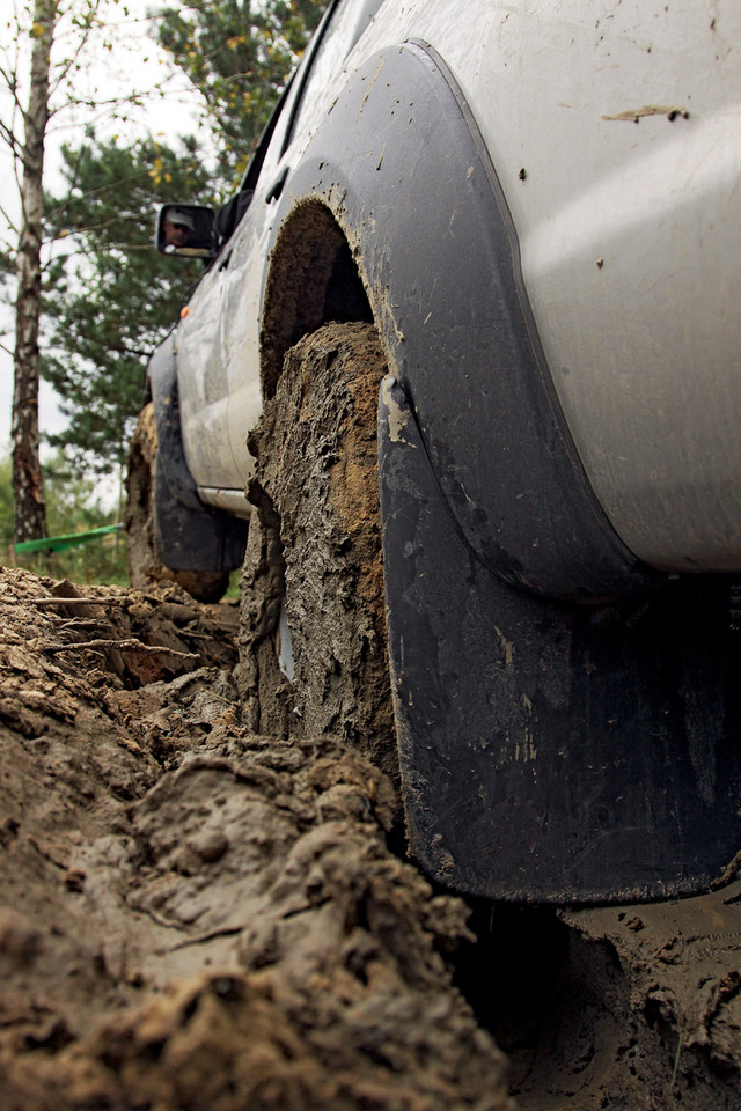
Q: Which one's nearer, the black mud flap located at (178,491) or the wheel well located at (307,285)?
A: The wheel well
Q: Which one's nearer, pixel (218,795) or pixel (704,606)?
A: Pixel (218,795)
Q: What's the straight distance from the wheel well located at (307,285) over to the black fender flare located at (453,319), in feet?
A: About 1.8 feet
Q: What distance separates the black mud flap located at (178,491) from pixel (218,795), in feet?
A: About 6.6 feet
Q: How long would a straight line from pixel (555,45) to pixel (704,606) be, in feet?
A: About 2.0 feet
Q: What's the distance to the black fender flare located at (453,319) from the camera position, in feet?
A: About 4.2 feet
